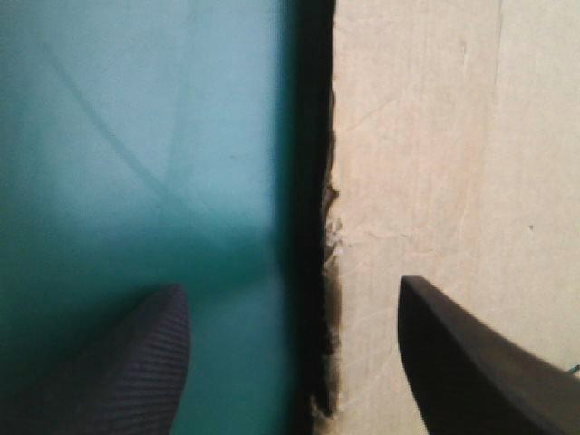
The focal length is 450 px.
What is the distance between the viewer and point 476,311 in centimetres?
20.1

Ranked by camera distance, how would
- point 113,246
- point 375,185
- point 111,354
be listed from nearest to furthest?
1. point 111,354
2. point 113,246
3. point 375,185

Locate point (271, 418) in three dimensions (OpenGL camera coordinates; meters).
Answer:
(-0.005, -0.073, -0.147)

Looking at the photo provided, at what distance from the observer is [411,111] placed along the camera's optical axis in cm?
16.2

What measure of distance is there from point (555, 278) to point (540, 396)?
0.20 m

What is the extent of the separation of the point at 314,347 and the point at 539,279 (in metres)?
0.14

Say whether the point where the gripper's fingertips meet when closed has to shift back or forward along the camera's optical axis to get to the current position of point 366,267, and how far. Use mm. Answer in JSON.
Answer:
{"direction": "forward", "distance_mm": 38}

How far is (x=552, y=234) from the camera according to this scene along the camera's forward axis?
22.8 centimetres

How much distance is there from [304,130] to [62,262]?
0.08 meters

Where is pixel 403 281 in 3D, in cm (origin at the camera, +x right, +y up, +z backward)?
(3.0, -2.2, -11.3)

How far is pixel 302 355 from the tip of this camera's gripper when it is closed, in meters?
0.04

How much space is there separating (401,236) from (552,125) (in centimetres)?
10.7

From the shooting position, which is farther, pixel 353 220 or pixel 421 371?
pixel 353 220

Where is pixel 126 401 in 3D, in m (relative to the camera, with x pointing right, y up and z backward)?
(-0.028, -0.036, -0.080)

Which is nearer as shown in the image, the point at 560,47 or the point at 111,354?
the point at 111,354

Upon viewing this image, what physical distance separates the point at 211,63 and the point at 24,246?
0.210 feet

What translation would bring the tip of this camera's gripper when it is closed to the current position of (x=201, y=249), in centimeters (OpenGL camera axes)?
(-2.5, 1.6, -0.6)

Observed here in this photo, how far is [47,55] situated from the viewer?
0.330 feet

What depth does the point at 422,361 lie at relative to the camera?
10.1 cm

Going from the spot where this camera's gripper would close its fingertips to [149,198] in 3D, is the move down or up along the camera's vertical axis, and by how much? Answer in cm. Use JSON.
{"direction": "up", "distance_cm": 3.1}

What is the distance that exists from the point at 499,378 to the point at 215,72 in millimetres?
96

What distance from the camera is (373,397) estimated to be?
167mm

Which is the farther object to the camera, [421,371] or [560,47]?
[560,47]

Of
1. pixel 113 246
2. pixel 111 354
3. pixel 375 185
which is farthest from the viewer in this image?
pixel 375 185

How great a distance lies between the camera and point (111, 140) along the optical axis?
0.361 feet

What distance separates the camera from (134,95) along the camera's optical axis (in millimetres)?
112

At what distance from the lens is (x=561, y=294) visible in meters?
0.24
